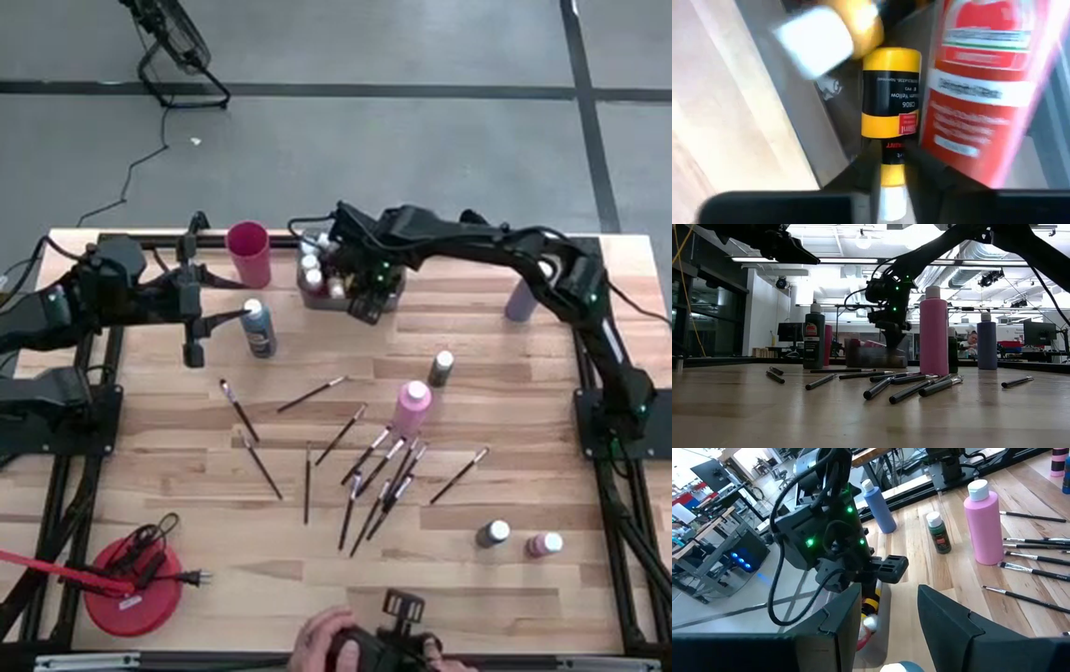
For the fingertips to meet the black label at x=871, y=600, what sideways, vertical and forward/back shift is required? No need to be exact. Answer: Left: 1cm, down: 14cm, forward: 23cm
